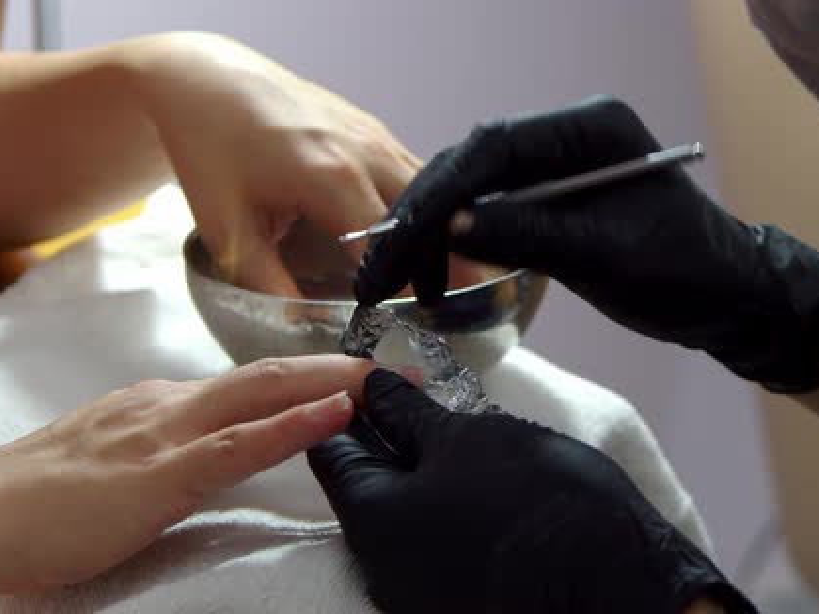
Width-wise, the metal nail tool at <566, 185> comes in at 6 millimetres.
The span of the metal nail tool at <566, 185> along its longest direction is 134 millimetres.
The metal nail tool at <566, 185> appears at a camera distance of 698 millimetres.
